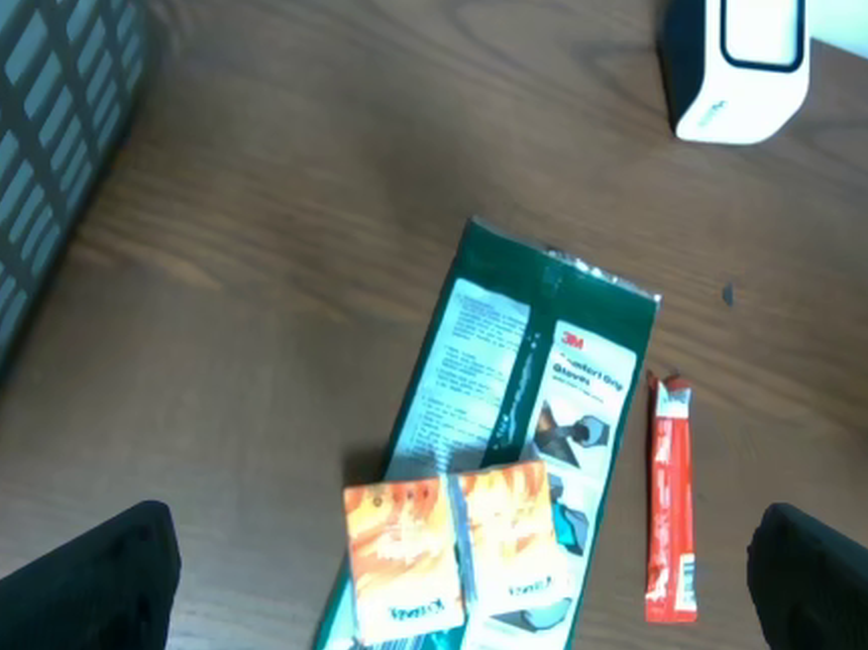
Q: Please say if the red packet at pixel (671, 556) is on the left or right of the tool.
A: Going by the photo, right.
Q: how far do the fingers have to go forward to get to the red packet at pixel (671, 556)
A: Looks like 0.221 m.
